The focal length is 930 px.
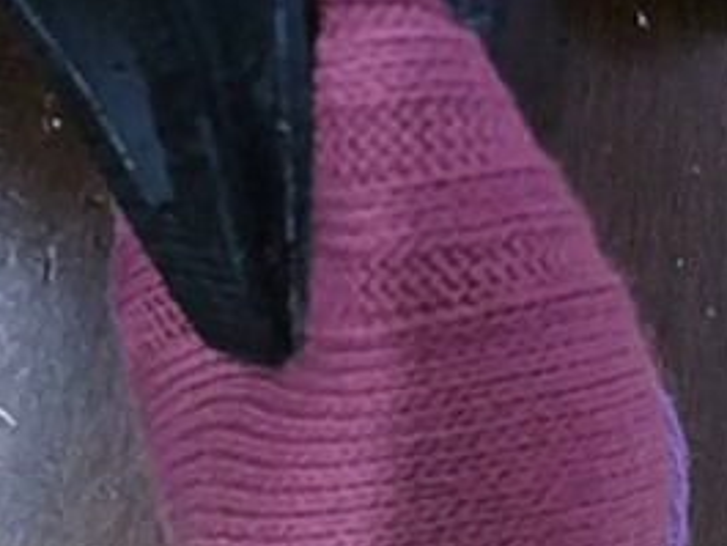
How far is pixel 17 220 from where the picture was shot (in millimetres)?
119

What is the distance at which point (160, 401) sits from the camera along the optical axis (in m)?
0.09

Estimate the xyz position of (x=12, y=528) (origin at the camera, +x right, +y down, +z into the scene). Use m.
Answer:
(-0.043, 0.033, 0.109)

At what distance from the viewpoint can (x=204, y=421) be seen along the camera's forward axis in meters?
0.08

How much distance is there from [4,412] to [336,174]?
0.215 feet

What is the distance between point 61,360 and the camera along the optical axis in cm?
11.6

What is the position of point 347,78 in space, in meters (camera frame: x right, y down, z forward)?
(-0.001, -0.015, 0.069)

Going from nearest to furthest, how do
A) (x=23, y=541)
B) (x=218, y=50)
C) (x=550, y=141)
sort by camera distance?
(x=218, y=50)
(x=23, y=541)
(x=550, y=141)

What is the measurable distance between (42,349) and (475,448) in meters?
0.07

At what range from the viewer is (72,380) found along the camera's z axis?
0.378 ft

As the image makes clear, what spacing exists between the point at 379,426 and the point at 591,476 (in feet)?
0.06

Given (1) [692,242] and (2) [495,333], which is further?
(1) [692,242]

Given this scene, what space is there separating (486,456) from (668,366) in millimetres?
70

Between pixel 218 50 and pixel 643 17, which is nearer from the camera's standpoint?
pixel 218 50

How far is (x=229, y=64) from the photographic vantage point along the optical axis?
0.212 feet

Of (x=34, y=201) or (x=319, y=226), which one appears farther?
(x=34, y=201)

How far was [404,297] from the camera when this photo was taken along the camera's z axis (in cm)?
7.1

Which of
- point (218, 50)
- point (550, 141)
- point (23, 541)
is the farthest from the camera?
point (550, 141)

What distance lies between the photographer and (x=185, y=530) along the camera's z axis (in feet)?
0.27

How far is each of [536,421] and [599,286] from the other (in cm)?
1.2

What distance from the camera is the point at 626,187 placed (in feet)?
0.45

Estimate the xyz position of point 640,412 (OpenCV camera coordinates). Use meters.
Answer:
(0.023, 0.012, 0.075)
